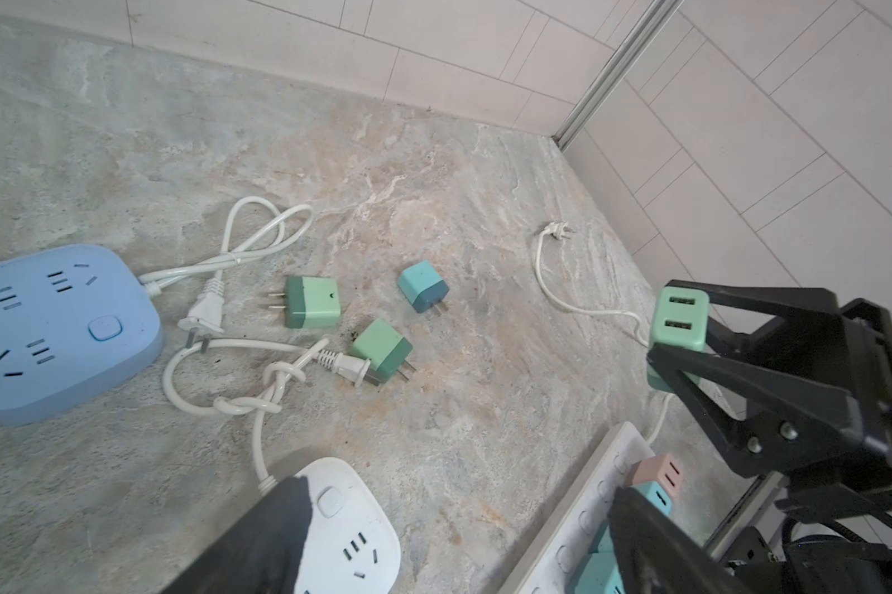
How far in front of the end effector tip, along its axis, is the plug seen at (679, 318)? -> 4.4in.
In this wrist-cam shot, is the plug seen at (679, 318) on the left or the right side of the fingers? -> Right.
How much should the claw move across and up or down to aim at the white square socket block seen at (348, 527)? -> 3.0in left / 6.8in down.
Still short of the white square socket block seen at (348, 527) after the jaws advance 2.5in straight ahead? -> Yes.
